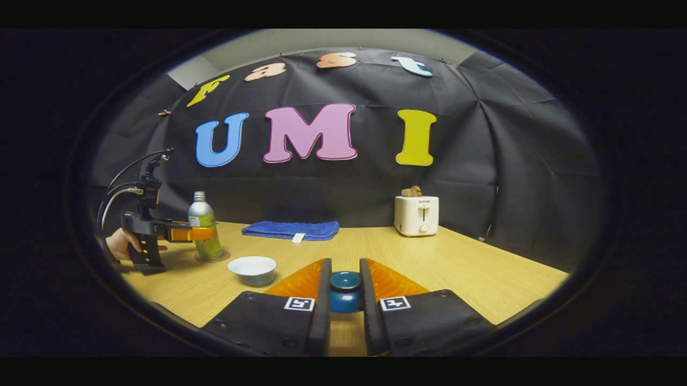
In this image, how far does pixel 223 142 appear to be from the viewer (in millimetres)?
531

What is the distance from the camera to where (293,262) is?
32.4cm

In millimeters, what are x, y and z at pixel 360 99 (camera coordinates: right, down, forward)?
(66, -483, 508)

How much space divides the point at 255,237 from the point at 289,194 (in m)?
0.245

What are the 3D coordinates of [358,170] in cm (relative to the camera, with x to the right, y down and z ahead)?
(5.5, -15.6, 61.3)

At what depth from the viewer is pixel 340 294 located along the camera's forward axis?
9.9 centimetres

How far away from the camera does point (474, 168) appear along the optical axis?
1.751 feet

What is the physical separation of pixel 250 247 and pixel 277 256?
0.117 m

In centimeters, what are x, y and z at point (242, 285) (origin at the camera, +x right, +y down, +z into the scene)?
(-17.0, 15.2, 19.5)

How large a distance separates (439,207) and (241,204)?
0.891 metres

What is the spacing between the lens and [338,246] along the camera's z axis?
17.79 inches

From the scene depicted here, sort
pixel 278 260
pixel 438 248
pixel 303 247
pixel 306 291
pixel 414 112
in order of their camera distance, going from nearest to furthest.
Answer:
pixel 306 291 < pixel 278 260 < pixel 438 248 < pixel 303 247 < pixel 414 112

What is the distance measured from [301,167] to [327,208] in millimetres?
212

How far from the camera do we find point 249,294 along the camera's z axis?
64mm

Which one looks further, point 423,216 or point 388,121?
point 388,121

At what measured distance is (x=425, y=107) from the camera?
50.0cm

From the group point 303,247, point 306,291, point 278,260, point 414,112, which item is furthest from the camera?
point 414,112

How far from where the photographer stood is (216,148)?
52.6 centimetres

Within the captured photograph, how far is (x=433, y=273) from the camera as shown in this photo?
0.793ft

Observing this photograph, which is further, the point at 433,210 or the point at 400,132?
the point at 400,132

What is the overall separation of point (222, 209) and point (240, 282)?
2.072ft

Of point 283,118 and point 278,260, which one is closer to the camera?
point 278,260

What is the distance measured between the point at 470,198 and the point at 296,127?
0.833 metres
